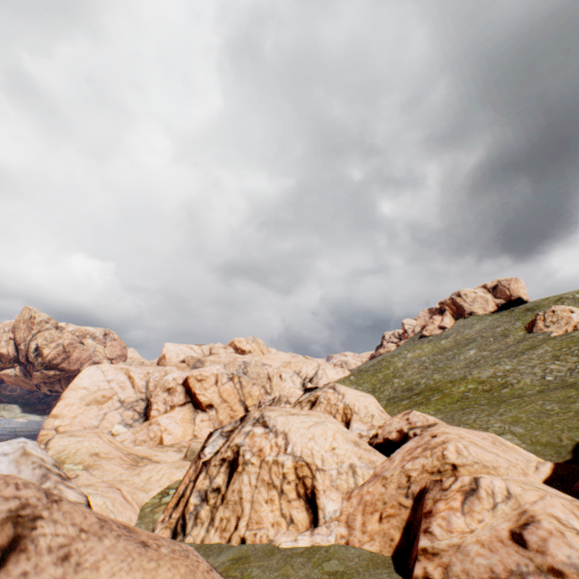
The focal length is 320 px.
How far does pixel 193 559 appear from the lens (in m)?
7.84

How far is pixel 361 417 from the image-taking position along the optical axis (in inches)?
1135

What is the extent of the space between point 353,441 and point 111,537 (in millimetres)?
13668

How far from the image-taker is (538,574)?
6.55 metres

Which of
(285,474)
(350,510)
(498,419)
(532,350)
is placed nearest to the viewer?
(350,510)

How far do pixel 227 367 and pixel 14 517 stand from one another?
6933cm

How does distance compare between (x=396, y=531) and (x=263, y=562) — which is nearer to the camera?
(x=396, y=531)

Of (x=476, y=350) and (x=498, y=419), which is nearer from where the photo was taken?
(x=498, y=419)

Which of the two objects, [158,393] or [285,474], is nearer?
[285,474]

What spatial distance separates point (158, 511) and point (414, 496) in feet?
53.4

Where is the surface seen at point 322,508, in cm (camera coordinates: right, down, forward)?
(150, 980, 1377)

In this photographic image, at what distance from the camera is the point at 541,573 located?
651cm

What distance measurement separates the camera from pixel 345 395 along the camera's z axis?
104 ft

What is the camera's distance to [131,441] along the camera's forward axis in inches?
2269

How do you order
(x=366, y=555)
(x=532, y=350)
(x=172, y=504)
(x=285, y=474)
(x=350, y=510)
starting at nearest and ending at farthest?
(x=366, y=555), (x=350, y=510), (x=285, y=474), (x=172, y=504), (x=532, y=350)

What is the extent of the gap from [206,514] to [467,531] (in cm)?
1304

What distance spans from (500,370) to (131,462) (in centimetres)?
5191

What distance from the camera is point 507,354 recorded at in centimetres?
5900

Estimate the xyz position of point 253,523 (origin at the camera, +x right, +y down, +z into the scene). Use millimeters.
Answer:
(-1665, 10914, 14452)

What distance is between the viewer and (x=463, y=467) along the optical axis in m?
11.1

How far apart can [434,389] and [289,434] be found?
39.5 meters

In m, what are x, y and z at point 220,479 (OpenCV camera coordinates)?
(-3.77, 10.52, 17.26)

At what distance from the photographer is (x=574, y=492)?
34.9 ft
